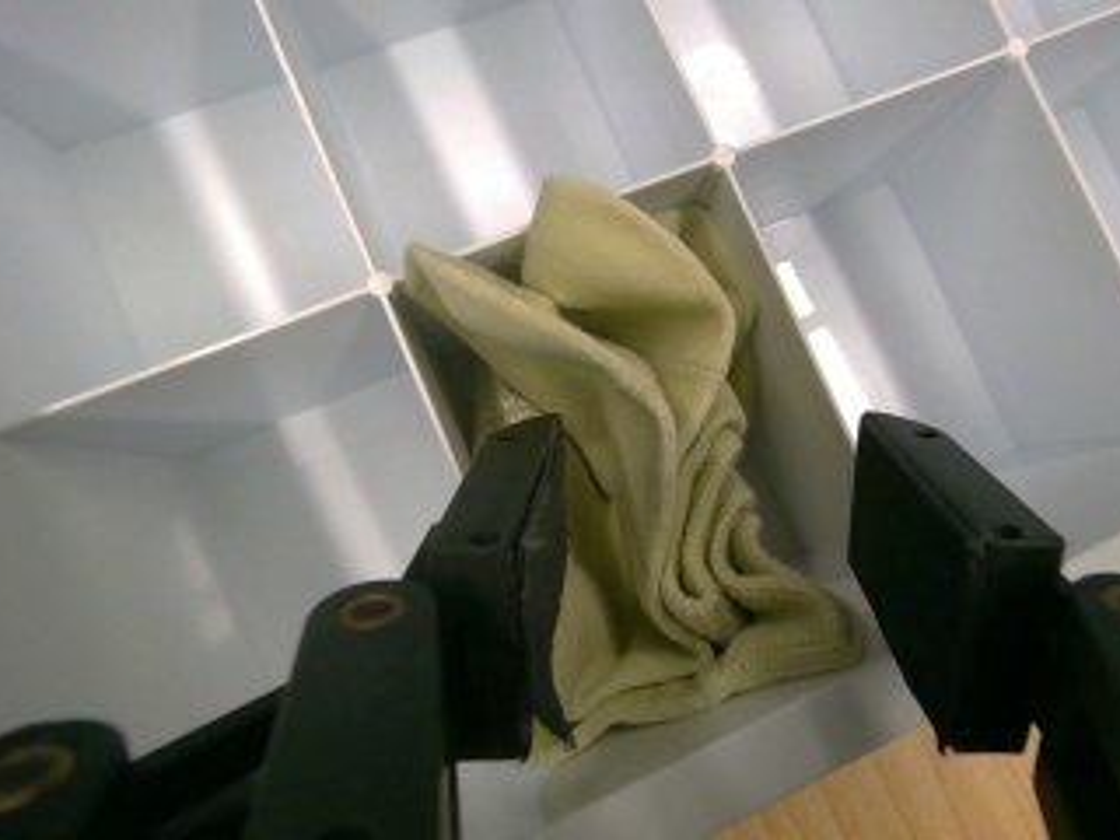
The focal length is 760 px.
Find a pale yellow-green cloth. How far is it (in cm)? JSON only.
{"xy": [652, 572], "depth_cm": 10.3}
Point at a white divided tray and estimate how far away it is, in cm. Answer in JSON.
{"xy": [1044, 194], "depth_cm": 14.0}
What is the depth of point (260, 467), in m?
0.159
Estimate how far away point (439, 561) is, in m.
0.065
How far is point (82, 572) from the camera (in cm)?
11.3
